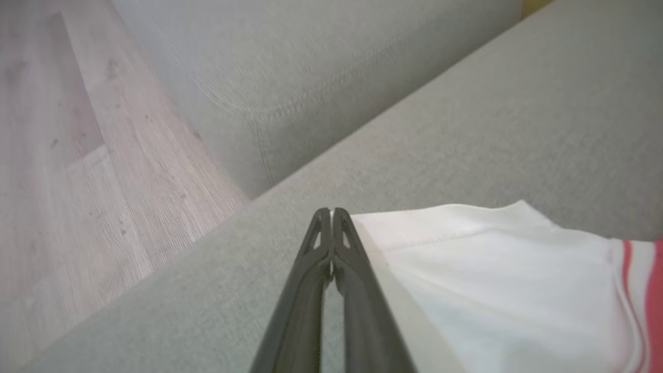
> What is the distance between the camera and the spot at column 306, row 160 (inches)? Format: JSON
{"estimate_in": 12}
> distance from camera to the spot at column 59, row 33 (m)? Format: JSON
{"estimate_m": 1.09}
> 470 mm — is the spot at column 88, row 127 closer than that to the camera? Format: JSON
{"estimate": false}
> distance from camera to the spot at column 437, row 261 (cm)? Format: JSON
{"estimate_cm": 14}
